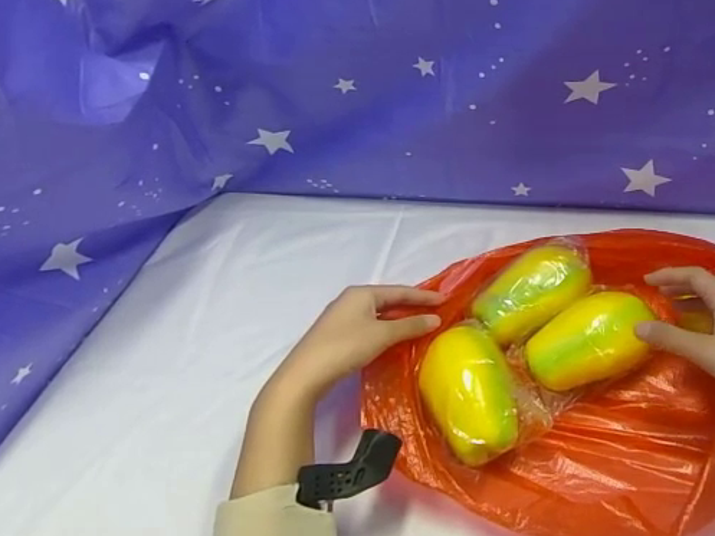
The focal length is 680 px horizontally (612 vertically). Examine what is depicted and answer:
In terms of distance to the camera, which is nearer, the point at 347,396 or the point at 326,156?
the point at 347,396

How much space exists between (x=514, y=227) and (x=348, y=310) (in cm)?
24.5

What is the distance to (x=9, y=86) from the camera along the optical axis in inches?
18.42

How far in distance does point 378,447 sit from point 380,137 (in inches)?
13.27

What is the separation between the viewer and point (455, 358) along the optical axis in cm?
51.7

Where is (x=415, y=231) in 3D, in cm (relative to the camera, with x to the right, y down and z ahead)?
(5.9, -4.1, 71.8)

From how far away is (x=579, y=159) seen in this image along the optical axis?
609mm

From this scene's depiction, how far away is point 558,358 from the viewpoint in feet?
1.672

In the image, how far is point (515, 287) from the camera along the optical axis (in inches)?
21.53

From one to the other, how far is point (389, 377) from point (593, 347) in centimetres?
15.3

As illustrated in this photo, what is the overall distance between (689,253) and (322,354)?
304mm

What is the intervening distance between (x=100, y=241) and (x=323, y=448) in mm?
317

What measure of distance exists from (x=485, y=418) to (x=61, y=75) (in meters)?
0.393

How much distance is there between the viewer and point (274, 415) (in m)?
0.473

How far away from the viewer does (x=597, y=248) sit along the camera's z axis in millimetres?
558

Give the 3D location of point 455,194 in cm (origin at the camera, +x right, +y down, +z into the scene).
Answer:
(9.9, -8.4, 70.3)

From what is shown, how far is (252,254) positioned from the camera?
73.9 centimetres

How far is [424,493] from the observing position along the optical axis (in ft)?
1.691

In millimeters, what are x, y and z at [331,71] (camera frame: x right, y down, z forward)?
(-26, -196, 614)
